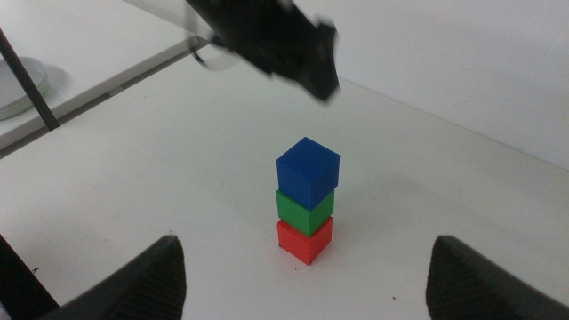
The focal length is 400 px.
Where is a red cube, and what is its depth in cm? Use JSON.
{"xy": [303, 245], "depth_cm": 48.7}
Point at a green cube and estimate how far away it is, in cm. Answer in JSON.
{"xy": [305, 219], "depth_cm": 45.2}
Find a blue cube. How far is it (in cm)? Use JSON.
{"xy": [308, 164], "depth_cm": 41.8}
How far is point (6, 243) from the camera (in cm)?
55.3
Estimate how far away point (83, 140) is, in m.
0.690
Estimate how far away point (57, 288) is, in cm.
50.7
